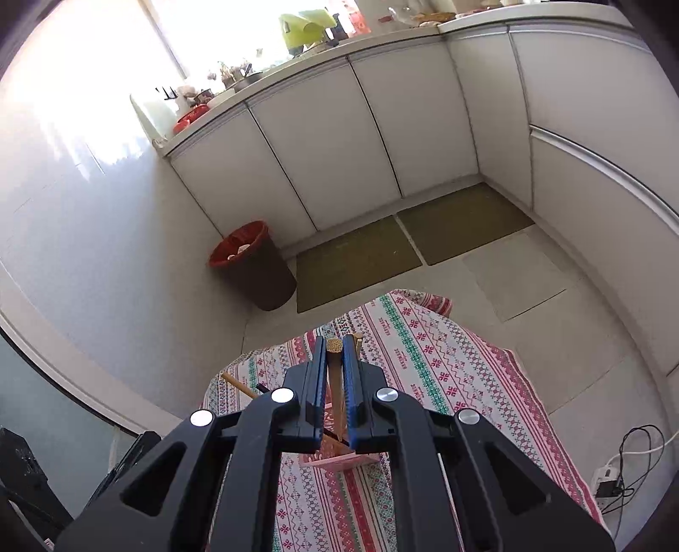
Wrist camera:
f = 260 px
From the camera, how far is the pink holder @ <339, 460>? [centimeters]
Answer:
24.5 centimeters
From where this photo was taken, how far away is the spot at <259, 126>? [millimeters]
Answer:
815 millimeters
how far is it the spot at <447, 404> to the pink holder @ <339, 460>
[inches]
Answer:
7.0 inches
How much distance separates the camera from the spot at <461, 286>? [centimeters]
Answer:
76.3 centimeters
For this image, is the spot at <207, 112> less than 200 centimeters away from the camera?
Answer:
Yep
